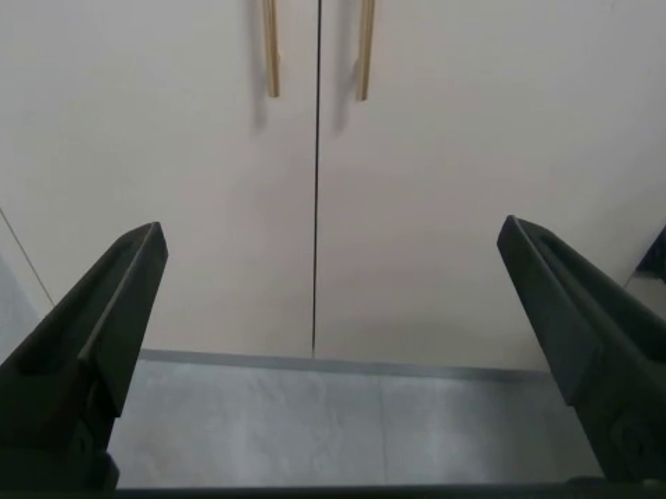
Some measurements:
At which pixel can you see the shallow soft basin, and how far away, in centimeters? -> This photo doesn't show any shallow soft basin.
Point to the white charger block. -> I can't answer that: there isn't a white charger block in the photo.
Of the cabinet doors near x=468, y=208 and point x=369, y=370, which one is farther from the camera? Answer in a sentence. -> Of point x=369, y=370 and the cabinet doors near x=468, y=208, the one farther from the camera is point x=369, y=370.
